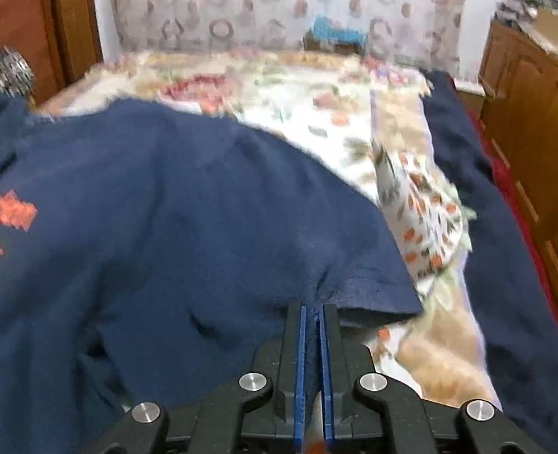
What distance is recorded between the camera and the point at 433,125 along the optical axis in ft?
3.11

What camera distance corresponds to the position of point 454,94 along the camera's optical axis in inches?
44.52

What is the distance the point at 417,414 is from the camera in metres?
0.07

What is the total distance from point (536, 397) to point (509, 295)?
8.16 inches

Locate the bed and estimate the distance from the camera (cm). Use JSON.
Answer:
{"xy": [330, 115], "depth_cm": 96.4}

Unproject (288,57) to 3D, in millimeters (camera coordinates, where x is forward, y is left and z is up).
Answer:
(1290, -26, 677)

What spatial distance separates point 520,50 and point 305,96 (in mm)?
1129

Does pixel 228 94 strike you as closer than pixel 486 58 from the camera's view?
Yes

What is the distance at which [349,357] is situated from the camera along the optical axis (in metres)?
0.09

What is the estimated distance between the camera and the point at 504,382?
0.43 metres

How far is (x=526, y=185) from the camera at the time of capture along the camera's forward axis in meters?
1.21

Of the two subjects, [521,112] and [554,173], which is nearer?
[554,173]

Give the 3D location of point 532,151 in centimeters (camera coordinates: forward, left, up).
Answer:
(116.2, -105.4, 32.3)

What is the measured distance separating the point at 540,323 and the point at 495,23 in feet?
5.67

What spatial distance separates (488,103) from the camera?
155.9cm

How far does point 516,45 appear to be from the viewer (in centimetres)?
122.6

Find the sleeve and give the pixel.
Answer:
(369, 288)

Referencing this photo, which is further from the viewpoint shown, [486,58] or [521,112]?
[486,58]

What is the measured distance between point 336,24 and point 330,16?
5.5cm
